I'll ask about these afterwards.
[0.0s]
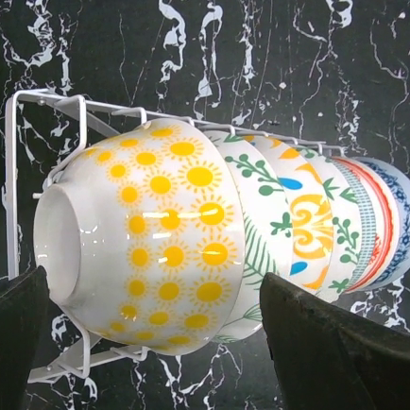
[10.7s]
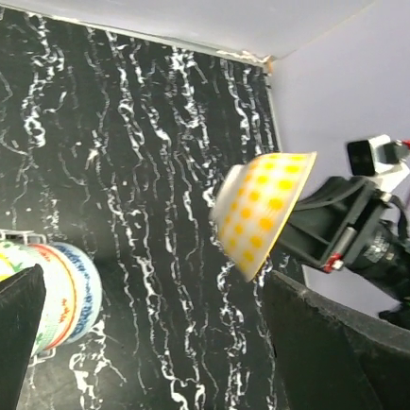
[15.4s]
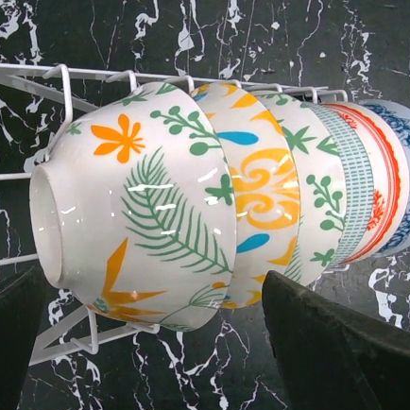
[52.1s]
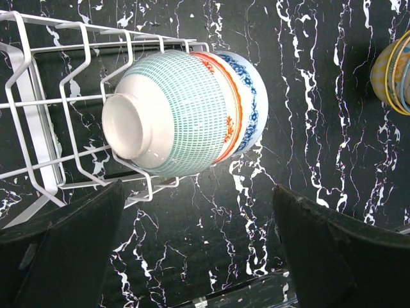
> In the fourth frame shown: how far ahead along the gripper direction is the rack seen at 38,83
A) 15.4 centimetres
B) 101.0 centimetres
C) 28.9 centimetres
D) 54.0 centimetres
A
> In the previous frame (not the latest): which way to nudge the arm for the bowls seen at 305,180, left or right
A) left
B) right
B
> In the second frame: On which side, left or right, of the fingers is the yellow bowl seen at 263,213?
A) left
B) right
B
